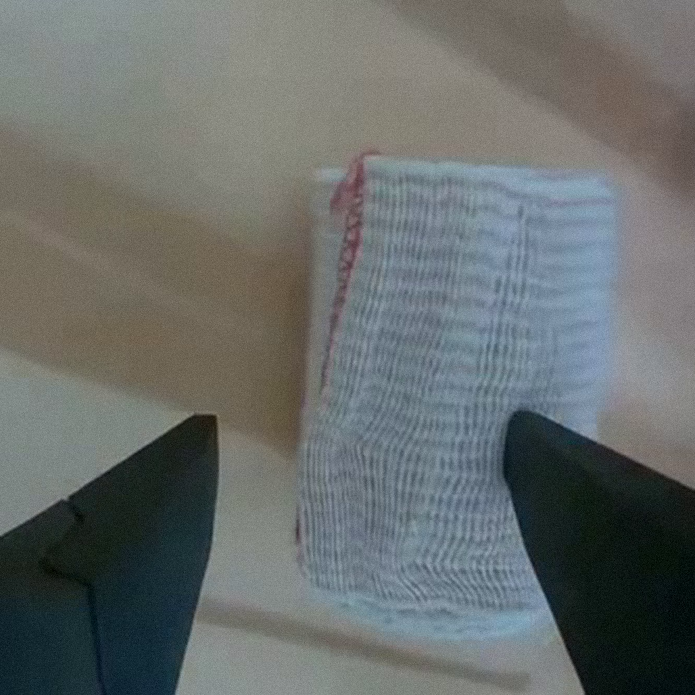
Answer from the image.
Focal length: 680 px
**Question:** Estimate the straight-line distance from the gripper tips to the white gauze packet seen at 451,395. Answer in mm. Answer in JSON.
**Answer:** {"estimate_mm": 15}

